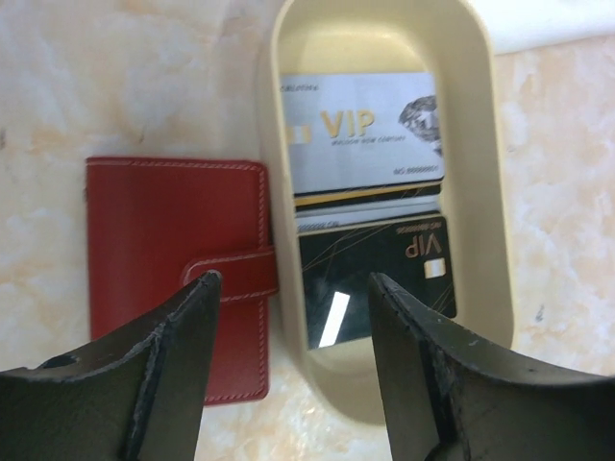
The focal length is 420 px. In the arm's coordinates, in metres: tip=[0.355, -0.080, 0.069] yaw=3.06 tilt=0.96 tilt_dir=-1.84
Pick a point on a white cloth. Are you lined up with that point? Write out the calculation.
White cloth: pixel (527, 23)
Spot straight below the gripper: (280, 281)
Offset right in the image ≈ 0.133 m
Offset up in the image ≈ 0.130 m
Image right, in the arm's axes = (cos(yaw), sin(yaw)) = (cos(3.06), sin(3.06)) = (-0.997, 0.082)
Image up, in the arm's axes = (-sin(yaw), cos(yaw)) = (-0.082, -0.997)
Move = offset right · image right + offset up · image up = 0.133 · (-0.997, 0.082) + 0.130 · (-0.082, -0.997) = (-0.143, -0.119) m
Goal = tip + move = (0.355, -0.080) + (-0.143, -0.119) = (0.212, -0.199) m
Distance to move = √((-0.143)² + (-0.119)²) = 0.186 m
Lined up (within 0.02 m)? 0.186 ≥ 0.02, so no
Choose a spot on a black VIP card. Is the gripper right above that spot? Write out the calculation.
Black VIP card: pixel (400, 249)
Spot straight below the gripper: (280, 281)
Offset right in the image ≈ 0.065 m
Offset up in the image ≈ 0.013 m
Image right, in the arm's axes = (cos(yaw), sin(yaw)) = (cos(3.06), sin(3.06)) = (-0.997, 0.082)
Image up, in the arm's axes = (-sin(yaw), cos(yaw)) = (-0.082, -0.997)
Move = offset right · image right + offset up · image up = 0.065 · (-0.997, 0.082) + 0.013 · (-0.082, -0.997) = (-0.066, -0.008) m
Goal = tip + move = (0.355, -0.080) + (-0.066, -0.008) = (0.289, -0.088) m
Distance to move = √((-0.066)² + (-0.008)²) = 0.066 m
Lined up (within 0.02 m)? 0.066 ≥ 0.02, so no
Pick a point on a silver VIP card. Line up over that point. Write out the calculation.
Silver VIP card: pixel (362, 133)
Spot straight below the gripper: (280, 281)
Offset right in the image ≈ 0.045 m
Offset up in the image ≈ 0.069 m
Image right, in the arm's axes = (cos(yaw), sin(yaw)) = (cos(3.06), sin(3.06)) = (-0.997, 0.082)
Image up, in the arm's axes = (-sin(yaw), cos(yaw)) = (-0.082, -0.997)
Move = offset right · image right + offset up · image up = 0.045 · (-0.997, 0.082) + 0.069 · (-0.082, -0.997) = (-0.051, -0.065) m
Goal = tip + move = (0.355, -0.080) + (-0.051, -0.065) = (0.304, -0.145) m
Distance to move = √((-0.051)² + (-0.065)²) = 0.083 m
Lined up before moving (within 0.02 m)? 0.083 ≥ 0.02, so no
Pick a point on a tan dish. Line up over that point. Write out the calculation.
Tan dish: pixel (337, 36)
Spot straight below the gripper: (280, 281)
Offset right in the image ≈ 0.035 m
Offset up in the image ≈ 0.121 m
Image right, in the arm's axes = (cos(yaw), sin(yaw)) = (cos(3.06), sin(3.06)) = (-0.997, 0.082)
Image up, in the arm's axes = (-sin(yaw), cos(yaw)) = (-0.082, -0.997)
Move = offset right · image right + offset up · image up = 0.035 · (-0.997, 0.082) + 0.121 · (-0.082, -0.997) = (-0.045, -0.118) m
Goal = tip + move = (0.355, -0.080) + (-0.045, -0.118) = (0.310, -0.198) m
Distance to move = √((-0.045)² + (-0.118)²) = 0.126 m
Lined up before moving (within 0.02 m)? 0.126 ≥ 0.02, so no
